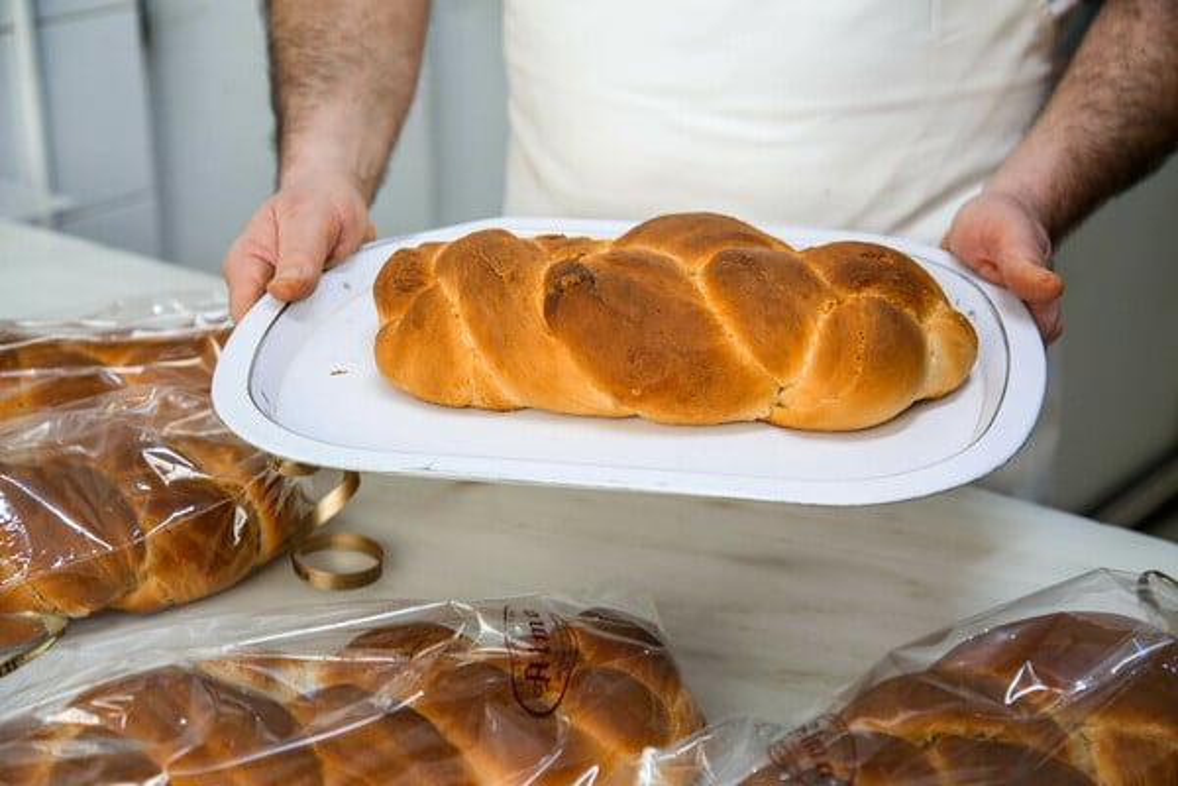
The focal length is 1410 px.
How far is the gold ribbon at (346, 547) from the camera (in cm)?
93.6
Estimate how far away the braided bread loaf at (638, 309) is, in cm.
85.5
